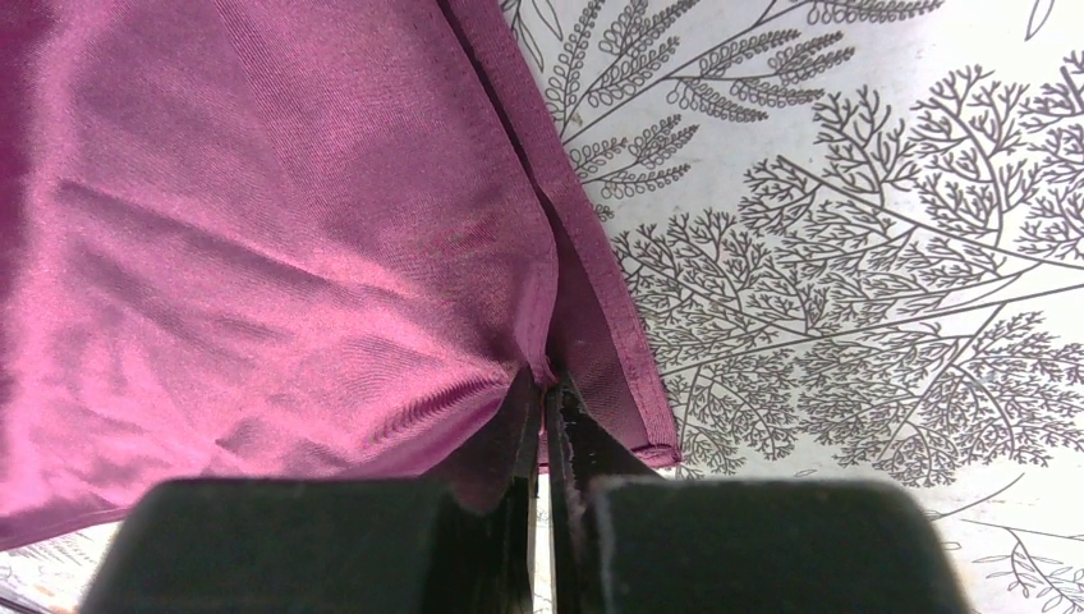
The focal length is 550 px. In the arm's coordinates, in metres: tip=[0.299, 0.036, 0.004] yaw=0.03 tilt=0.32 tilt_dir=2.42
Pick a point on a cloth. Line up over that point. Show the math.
Cloth: pixel (306, 248)
Where the gripper would land: (546, 375)
Gap right in the picture ≈ -0.062 m
Gap up in the picture ≈ 0.034 m
Picture right, in the arm's axes = (cos(yaw), sin(yaw)) = (cos(0.03), sin(0.03)) = (1.000, 0.030)
Picture up, in the arm's axes = (-sin(yaw), cos(yaw)) = (-0.030, 1.000)
Move = gap right × picture right + gap up × picture up = -0.062 × (1.000, 0.030) + 0.034 × (-0.030, 1.000) = (-0.063, 0.032) m
New position = tip + move = (0.299, 0.036) + (-0.063, 0.032) = (0.236, 0.068) m
Distance to move = √((-0.063)² + 0.032²) = 0.071 m
Already lined up (within 0.02 m)? 0.071 ≥ 0.02, so no
